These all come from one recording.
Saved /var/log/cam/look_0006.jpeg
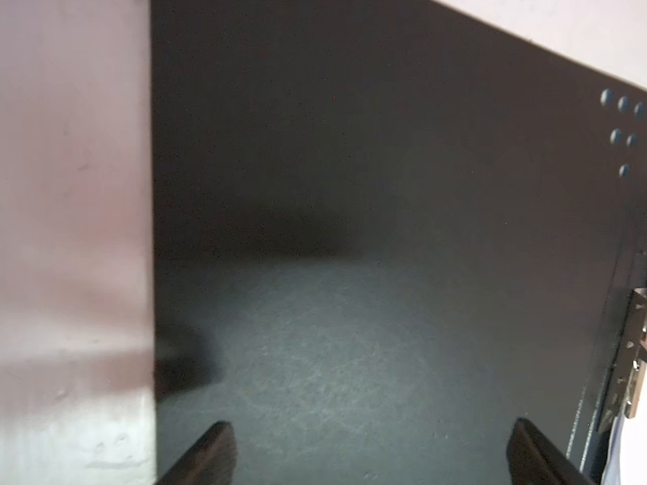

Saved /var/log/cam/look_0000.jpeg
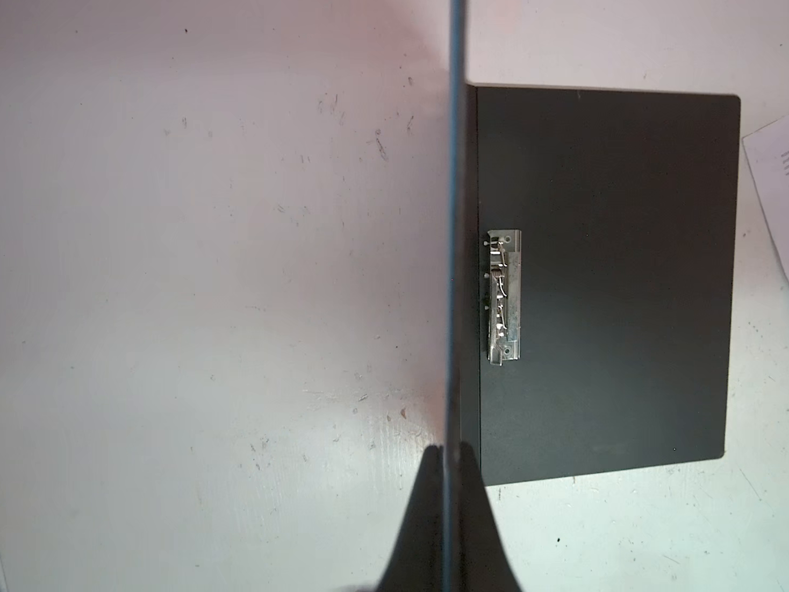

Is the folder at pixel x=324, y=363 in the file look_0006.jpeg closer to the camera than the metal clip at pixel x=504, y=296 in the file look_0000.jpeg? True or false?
true
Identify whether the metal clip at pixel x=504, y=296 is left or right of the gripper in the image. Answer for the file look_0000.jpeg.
right
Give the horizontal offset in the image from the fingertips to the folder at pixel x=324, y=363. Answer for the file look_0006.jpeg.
left by 1.4 cm
